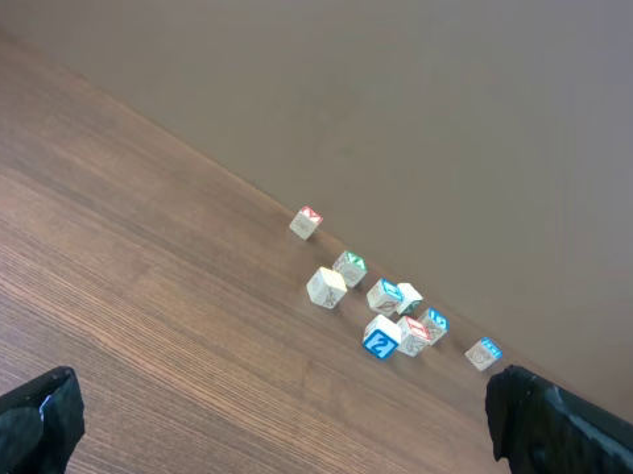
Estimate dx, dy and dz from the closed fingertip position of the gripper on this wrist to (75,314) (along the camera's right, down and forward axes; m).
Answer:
(-0.157, 0.019, 0.186)

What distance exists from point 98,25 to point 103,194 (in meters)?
0.286

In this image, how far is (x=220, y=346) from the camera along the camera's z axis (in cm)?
33.8

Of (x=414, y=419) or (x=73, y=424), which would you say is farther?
(x=414, y=419)

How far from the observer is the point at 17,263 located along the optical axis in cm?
28.3

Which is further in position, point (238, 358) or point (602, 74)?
point (602, 74)

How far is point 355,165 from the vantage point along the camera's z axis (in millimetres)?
600

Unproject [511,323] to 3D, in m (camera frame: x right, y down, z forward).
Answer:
(0.309, 0.138, 0.697)

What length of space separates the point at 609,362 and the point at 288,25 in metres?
0.717

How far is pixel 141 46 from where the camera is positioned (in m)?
0.549

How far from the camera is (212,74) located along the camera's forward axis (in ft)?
1.833

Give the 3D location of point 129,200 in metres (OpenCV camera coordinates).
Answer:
(-0.187, -0.036, 0.417)

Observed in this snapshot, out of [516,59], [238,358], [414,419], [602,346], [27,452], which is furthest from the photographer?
[602,346]

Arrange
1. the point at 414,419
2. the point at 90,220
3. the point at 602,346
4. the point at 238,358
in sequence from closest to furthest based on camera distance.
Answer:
the point at 238,358, the point at 90,220, the point at 414,419, the point at 602,346

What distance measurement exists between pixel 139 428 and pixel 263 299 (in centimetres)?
18.9

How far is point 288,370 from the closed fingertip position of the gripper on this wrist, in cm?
28.1

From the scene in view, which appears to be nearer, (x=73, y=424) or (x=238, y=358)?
(x=73, y=424)

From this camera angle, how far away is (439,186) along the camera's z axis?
0.604 metres

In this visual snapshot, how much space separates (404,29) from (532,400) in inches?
20.53

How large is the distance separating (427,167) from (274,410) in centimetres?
39.8

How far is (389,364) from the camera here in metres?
0.467

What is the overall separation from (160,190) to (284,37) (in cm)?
24.8

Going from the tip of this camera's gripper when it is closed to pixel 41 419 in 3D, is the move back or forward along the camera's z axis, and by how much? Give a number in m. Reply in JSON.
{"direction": "back", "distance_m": 0.017}

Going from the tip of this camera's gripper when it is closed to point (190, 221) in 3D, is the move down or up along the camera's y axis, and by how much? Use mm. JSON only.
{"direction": "up", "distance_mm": 50}

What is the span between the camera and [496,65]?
531 millimetres

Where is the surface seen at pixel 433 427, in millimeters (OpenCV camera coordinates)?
(114, 187, 425)

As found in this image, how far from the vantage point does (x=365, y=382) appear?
1.365 feet
